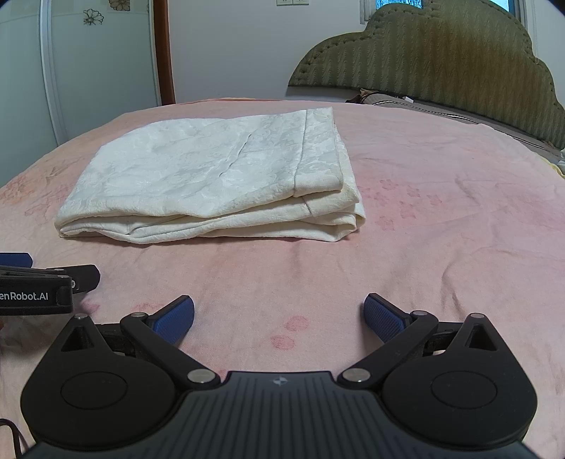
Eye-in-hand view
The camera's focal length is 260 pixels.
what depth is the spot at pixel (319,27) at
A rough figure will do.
1.00 m.
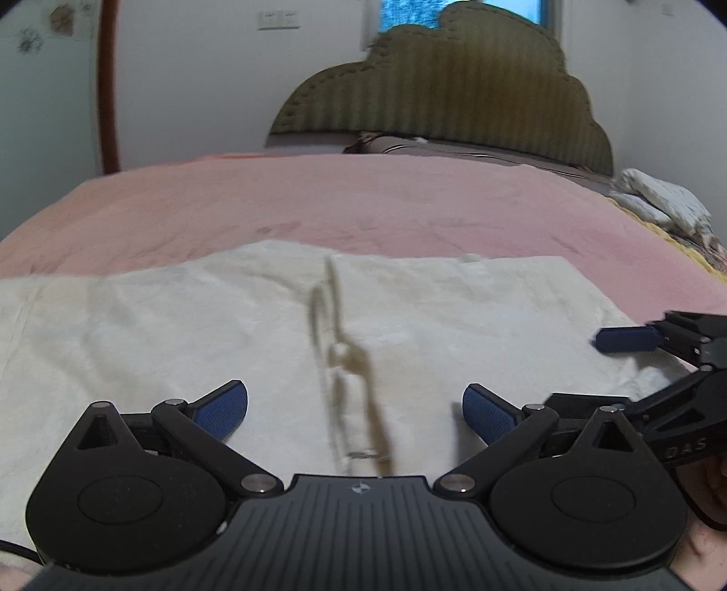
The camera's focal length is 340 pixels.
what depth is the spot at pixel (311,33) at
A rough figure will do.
1.02 m.
